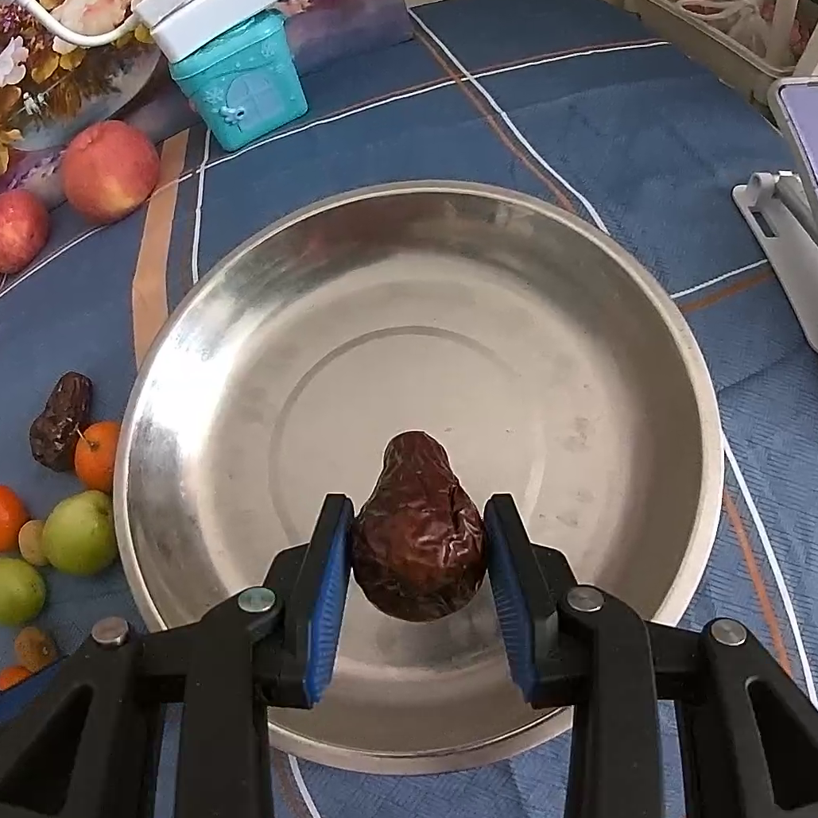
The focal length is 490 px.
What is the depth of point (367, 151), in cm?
26.8
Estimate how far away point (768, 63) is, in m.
0.252
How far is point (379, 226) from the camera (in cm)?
21.6
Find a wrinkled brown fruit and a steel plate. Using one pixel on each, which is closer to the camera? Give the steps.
Wrinkled brown fruit: pixel (417, 538), depth ≈ 9.8 cm
Steel plate: pixel (462, 312), depth ≈ 21.1 cm
Compare the depths: 9.8 < 21.1
Answer: wrinkled brown fruit
